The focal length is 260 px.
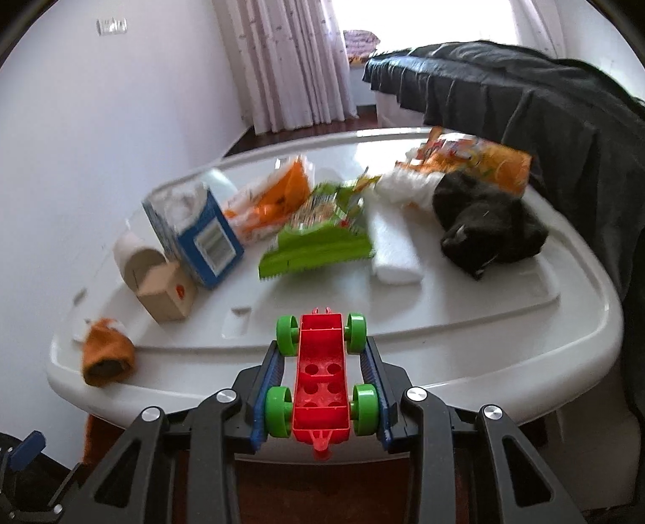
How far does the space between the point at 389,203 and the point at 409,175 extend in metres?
0.031

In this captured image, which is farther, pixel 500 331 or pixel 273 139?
pixel 273 139

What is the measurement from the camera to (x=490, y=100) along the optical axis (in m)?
0.295

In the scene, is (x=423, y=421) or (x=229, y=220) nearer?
(x=423, y=421)

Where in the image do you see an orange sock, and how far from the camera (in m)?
(108, 357), 0.131 m

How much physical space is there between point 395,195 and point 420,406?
17.7cm

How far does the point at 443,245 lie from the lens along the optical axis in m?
0.158

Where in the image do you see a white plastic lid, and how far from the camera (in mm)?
(468, 350), 129 mm

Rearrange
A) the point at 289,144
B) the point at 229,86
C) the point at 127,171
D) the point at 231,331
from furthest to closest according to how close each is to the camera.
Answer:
1. the point at 229,86
2. the point at 127,171
3. the point at 289,144
4. the point at 231,331

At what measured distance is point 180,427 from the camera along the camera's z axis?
59 mm

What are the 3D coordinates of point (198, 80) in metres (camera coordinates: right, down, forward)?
(-0.683, -1.034, 1.070)

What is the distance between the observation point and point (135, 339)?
0.583 ft

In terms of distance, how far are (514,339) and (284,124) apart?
2089 millimetres

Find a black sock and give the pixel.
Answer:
[489, 232]

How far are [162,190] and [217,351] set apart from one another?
41.7cm

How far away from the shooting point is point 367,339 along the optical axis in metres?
0.110

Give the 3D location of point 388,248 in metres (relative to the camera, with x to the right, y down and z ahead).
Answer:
(0.045, -0.010, 0.174)

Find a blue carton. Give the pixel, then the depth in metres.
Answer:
[198,241], 0.183 metres

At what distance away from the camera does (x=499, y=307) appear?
14.2cm

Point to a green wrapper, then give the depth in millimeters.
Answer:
(316,245), 175 millimeters

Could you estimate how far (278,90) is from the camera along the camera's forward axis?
1607 millimetres

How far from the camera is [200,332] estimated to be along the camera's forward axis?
17.3 centimetres

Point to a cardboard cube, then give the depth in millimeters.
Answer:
(167, 294), 165 millimeters
